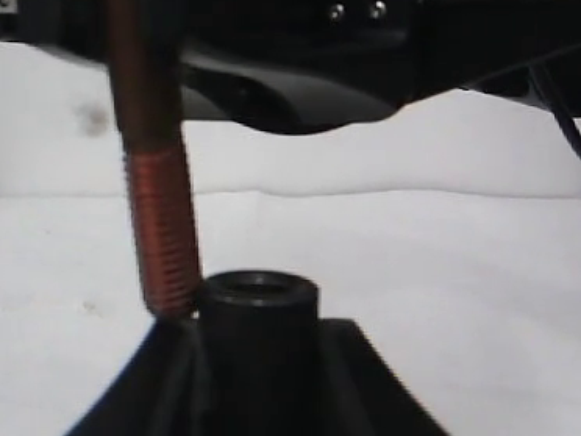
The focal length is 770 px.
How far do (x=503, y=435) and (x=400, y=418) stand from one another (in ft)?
1.167

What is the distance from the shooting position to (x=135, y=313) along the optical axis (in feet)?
1.807

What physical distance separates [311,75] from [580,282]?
0.480 m

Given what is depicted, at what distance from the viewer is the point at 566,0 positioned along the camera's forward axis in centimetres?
14.9

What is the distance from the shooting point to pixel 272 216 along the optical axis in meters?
0.698

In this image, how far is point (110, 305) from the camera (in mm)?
564

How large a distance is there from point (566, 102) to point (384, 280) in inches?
14.38

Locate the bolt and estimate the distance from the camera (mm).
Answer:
(147, 127), 111 mm

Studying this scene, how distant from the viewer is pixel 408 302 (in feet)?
1.798

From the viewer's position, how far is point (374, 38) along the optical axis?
13.9 centimetres

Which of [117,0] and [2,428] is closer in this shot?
[117,0]

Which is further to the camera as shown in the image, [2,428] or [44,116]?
[44,116]

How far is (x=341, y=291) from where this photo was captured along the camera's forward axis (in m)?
0.566

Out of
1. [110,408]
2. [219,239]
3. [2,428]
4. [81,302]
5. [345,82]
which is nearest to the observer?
[110,408]

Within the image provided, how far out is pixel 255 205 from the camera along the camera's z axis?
0.724m

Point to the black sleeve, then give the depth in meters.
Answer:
(256, 402), 0.105 meters

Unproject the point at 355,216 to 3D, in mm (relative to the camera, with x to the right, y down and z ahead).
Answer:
(57, -2, 689)

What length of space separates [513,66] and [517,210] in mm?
551

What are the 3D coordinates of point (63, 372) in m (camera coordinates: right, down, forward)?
(-0.143, 0.097, 0.488)
